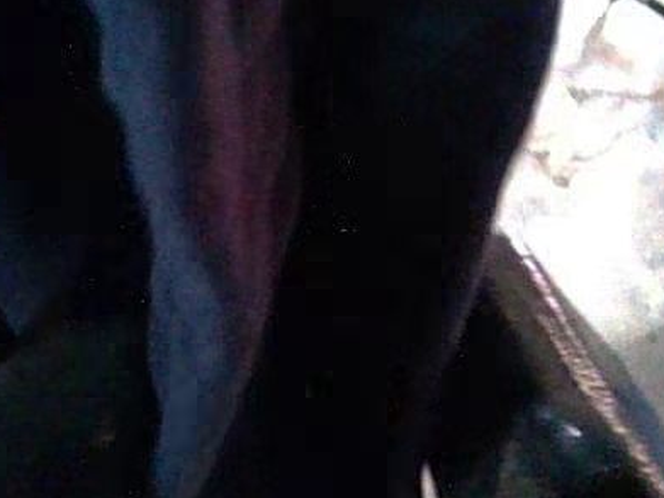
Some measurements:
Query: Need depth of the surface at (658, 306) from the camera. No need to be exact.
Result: 92 cm
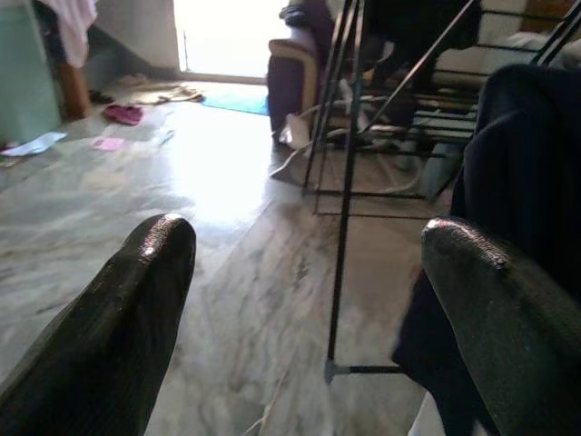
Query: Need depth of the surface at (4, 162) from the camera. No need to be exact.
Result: 149 cm
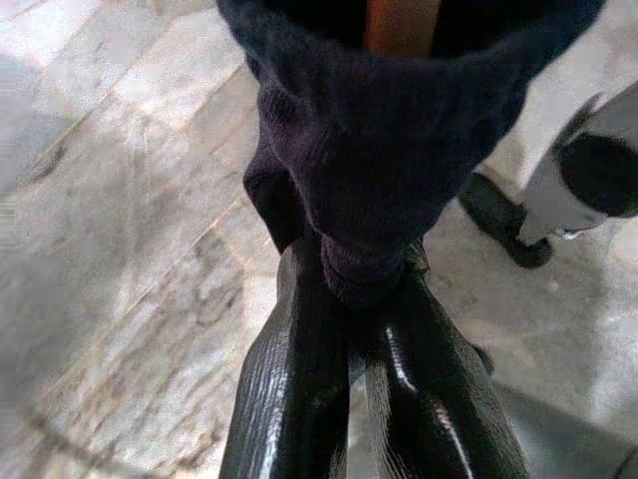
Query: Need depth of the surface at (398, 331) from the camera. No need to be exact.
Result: 6 cm
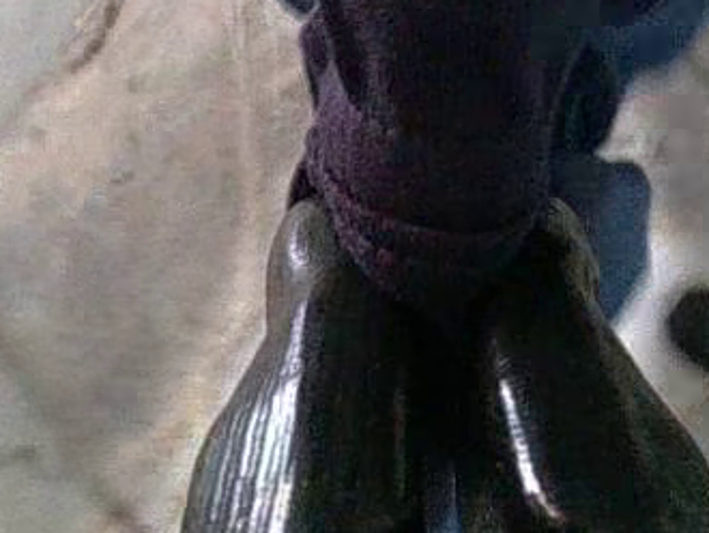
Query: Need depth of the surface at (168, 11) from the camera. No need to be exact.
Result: 79 cm
